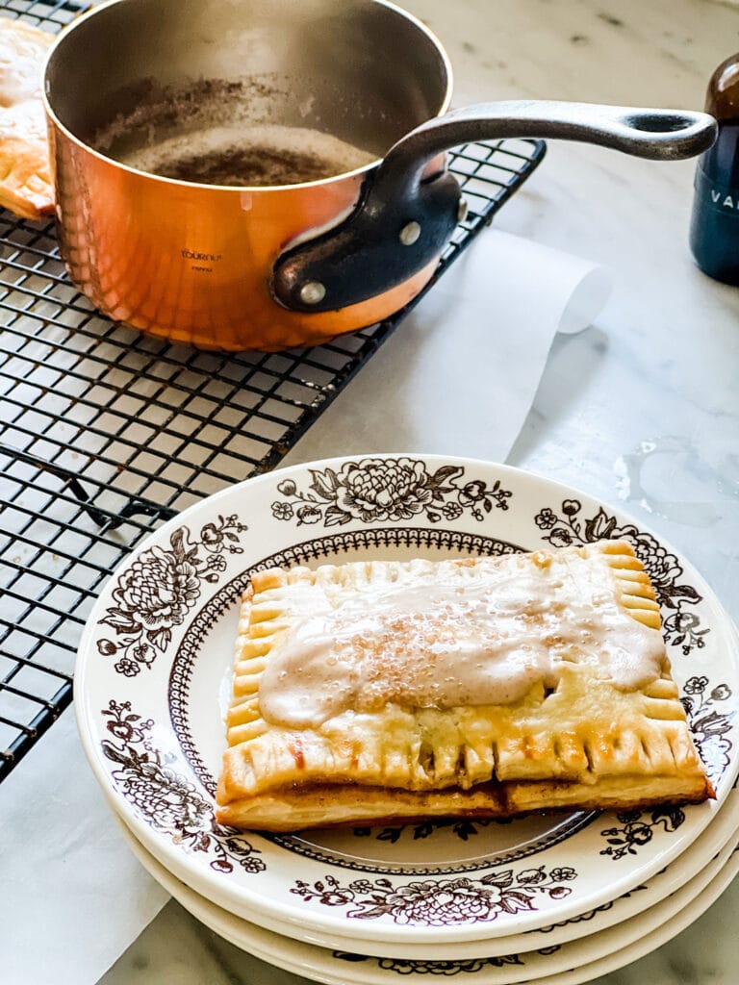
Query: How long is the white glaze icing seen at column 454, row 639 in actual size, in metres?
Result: 0.113m
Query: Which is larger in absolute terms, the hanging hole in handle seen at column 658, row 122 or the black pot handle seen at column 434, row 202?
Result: the black pot handle
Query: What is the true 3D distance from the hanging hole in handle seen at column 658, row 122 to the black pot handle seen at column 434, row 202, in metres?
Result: 0.101m
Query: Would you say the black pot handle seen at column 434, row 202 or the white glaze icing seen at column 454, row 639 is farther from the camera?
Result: the black pot handle
